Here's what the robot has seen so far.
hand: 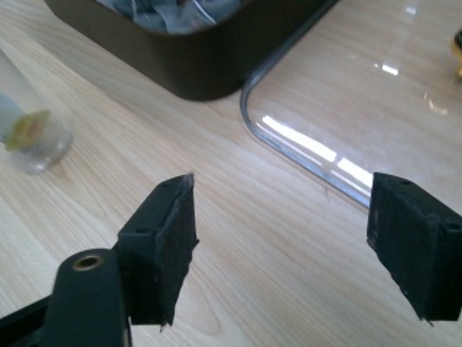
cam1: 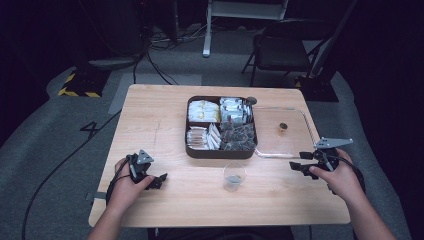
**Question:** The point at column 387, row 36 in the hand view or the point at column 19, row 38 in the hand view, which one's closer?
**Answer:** The point at column 387, row 36 in the hand view

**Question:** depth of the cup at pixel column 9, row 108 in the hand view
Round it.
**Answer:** 0.20 m

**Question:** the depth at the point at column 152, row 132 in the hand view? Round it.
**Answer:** 0.24 m

